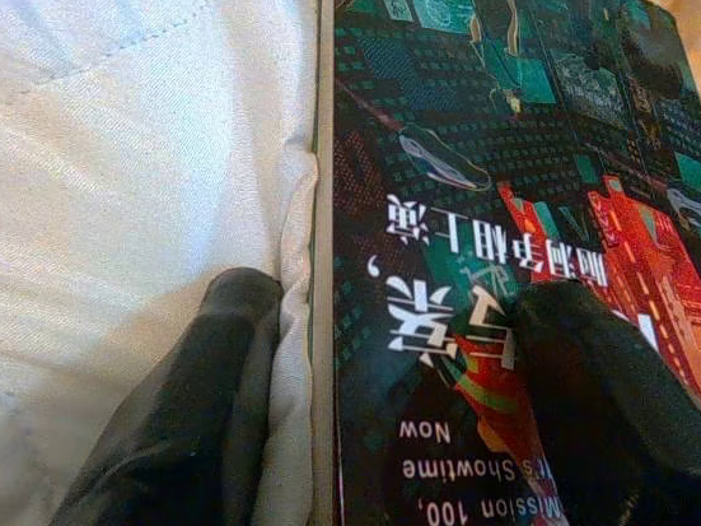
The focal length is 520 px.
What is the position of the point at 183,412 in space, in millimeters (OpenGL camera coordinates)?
(-20, -18, -63)

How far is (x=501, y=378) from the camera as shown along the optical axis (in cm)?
9.9

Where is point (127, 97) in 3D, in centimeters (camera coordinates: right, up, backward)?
(-4.4, 3.3, -10.2)

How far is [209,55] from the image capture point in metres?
0.114

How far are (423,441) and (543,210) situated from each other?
2.65 inches

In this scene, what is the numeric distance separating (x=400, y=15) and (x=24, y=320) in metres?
0.102

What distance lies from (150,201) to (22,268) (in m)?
0.024

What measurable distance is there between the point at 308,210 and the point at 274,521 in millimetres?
56

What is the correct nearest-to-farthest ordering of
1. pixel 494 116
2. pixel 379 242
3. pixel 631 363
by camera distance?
pixel 631 363 → pixel 379 242 → pixel 494 116

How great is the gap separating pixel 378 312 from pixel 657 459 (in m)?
0.047

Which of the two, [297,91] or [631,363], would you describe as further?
[297,91]

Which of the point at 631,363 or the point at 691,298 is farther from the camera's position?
the point at 691,298

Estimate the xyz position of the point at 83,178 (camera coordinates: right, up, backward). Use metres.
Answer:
(-0.049, 0.015, -0.094)

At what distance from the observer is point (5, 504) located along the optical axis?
0.258ft

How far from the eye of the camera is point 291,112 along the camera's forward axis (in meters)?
0.115

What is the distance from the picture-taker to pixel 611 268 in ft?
0.426

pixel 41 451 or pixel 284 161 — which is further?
pixel 284 161

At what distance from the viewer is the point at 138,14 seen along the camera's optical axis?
0.108 metres

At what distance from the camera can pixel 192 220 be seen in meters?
0.102

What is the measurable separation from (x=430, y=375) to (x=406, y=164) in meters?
0.043

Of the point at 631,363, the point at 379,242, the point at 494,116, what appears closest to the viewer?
the point at 631,363

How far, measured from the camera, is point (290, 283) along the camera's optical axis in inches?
3.87

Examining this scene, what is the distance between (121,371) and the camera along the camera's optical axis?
0.284 feet
